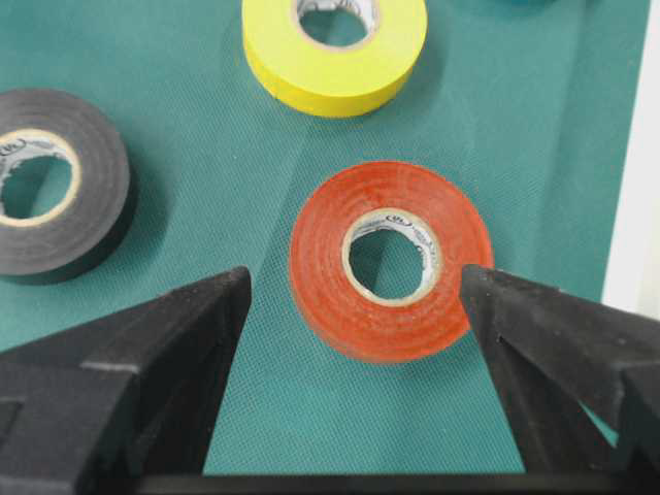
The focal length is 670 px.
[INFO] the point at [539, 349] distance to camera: 113 mm.
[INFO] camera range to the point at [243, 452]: 237 mm.
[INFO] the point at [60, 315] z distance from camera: 244 mm.
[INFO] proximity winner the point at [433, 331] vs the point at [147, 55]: The point at [433, 331].
